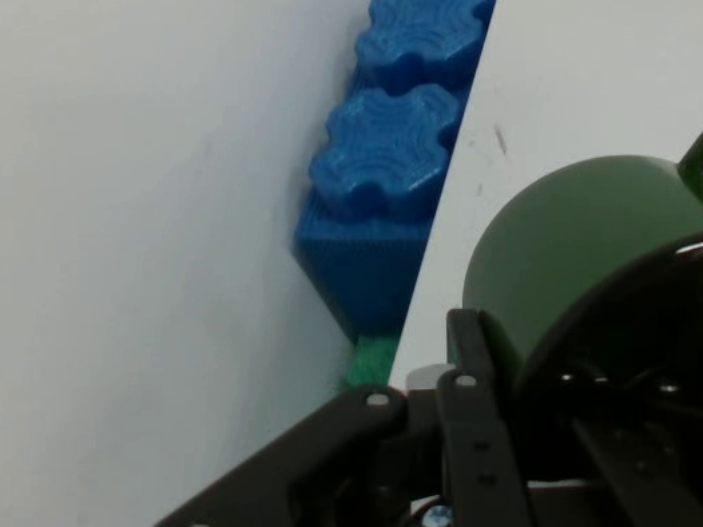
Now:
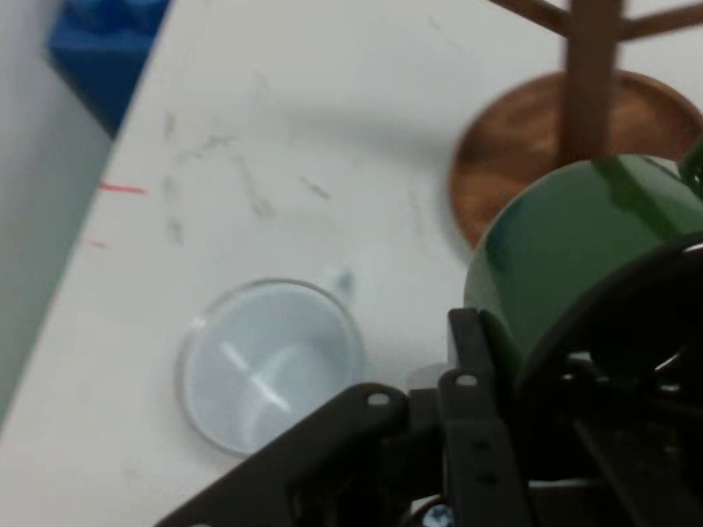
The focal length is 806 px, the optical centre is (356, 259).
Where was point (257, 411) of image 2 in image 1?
out of view
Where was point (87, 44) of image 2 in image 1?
[335, 235]
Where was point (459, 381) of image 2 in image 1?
on the gripper
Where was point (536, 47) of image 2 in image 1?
out of view
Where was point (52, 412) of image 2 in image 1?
out of view
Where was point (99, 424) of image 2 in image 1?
out of view
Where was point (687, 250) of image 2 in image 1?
moved
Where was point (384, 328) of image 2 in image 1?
out of view
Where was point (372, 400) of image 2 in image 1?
on the gripper
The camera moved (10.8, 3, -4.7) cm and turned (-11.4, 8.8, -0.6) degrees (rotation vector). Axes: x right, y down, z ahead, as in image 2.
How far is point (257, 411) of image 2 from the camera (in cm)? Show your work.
Same point in image 1: out of view, so can't triangulate
Depth ≈ 42.9 cm
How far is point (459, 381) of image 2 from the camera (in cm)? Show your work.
Same point in image 1: it moves with the camera, so can't triangulate
Depth ≈ 14.9 cm
